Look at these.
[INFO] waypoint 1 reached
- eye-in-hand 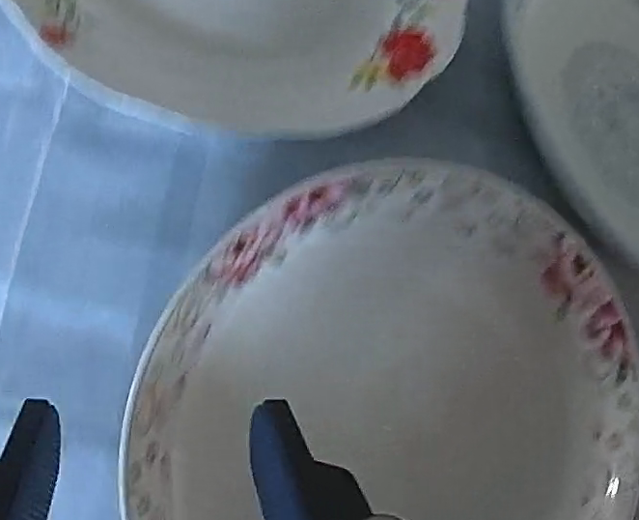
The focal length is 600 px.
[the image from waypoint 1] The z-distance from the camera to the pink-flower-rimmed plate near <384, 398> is 190 mm.
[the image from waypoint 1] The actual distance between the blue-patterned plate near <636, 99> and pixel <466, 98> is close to 103 mm.
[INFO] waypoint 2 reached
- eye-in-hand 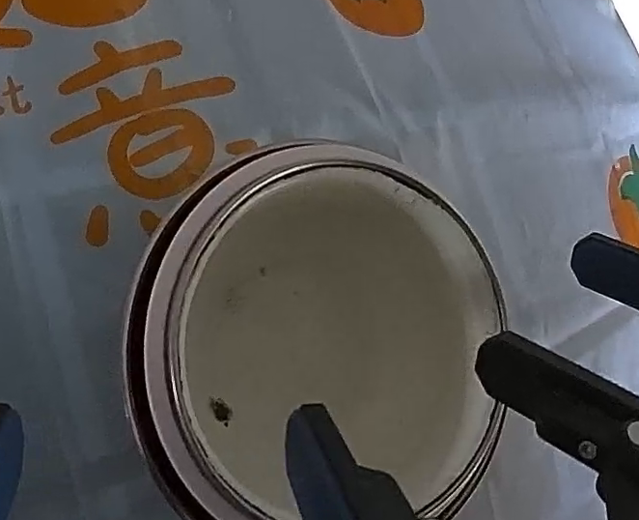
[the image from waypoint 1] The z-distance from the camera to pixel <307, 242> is 179 mm.
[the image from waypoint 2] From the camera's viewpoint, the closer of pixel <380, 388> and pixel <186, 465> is pixel <186, 465>.
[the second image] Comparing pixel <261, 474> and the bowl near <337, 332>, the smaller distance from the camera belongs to pixel <261, 474>.
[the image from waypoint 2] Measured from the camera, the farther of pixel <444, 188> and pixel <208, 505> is pixel <444, 188>.
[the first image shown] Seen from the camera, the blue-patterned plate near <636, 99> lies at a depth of 254 mm.
